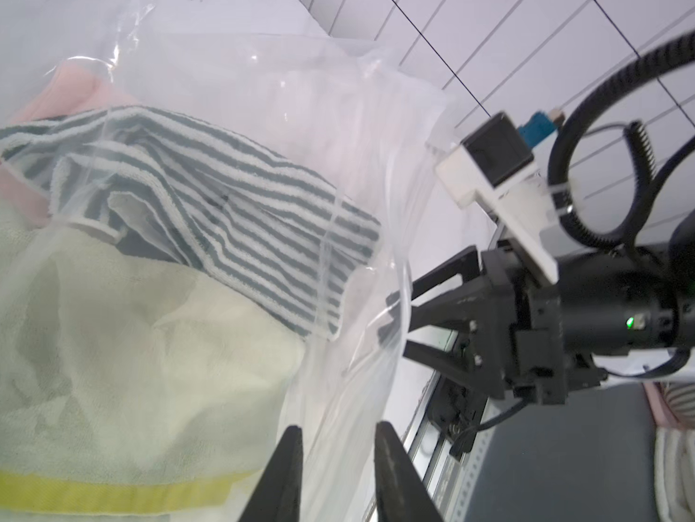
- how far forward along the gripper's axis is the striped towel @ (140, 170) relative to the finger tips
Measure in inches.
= 8.4
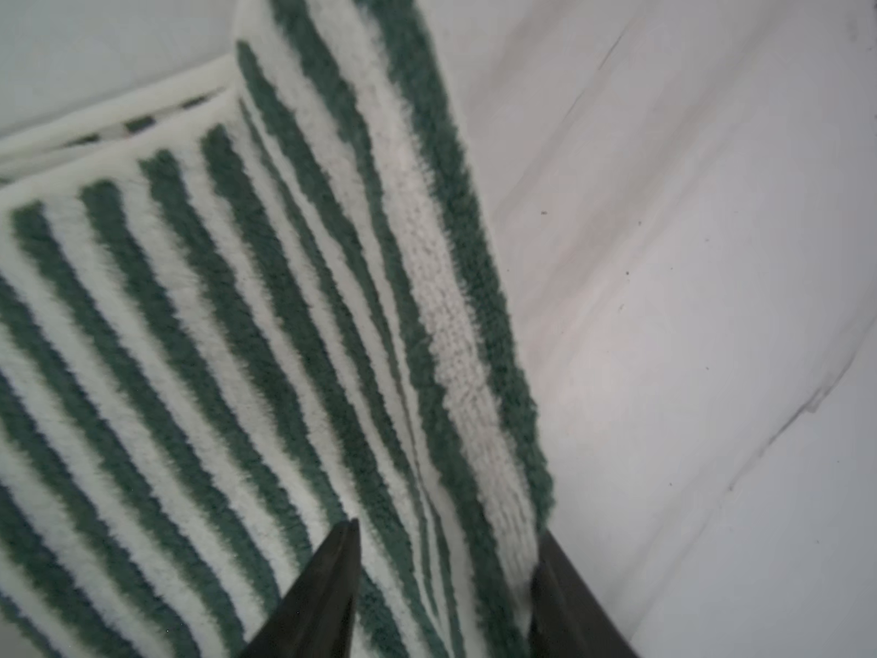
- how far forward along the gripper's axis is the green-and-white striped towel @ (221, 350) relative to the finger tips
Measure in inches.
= 1.4
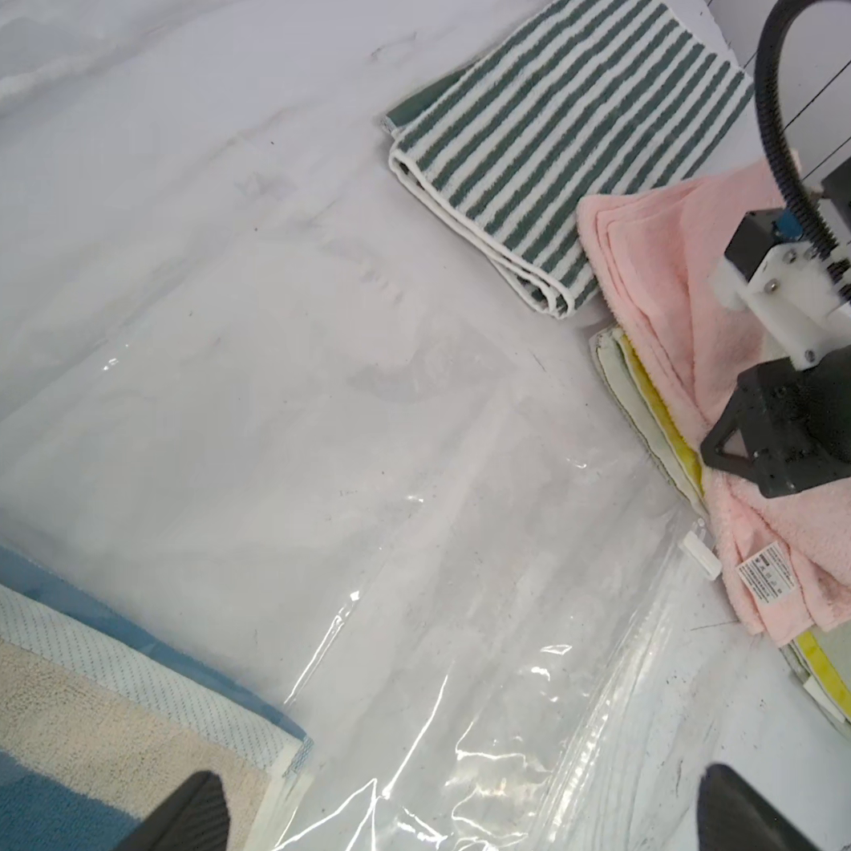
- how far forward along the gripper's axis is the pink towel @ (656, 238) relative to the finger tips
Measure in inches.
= 14.2
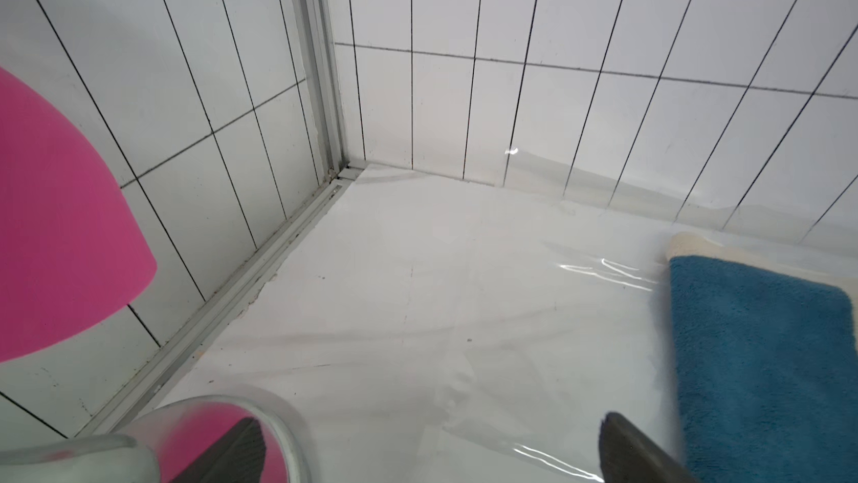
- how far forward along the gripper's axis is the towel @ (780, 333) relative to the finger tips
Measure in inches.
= 5.4
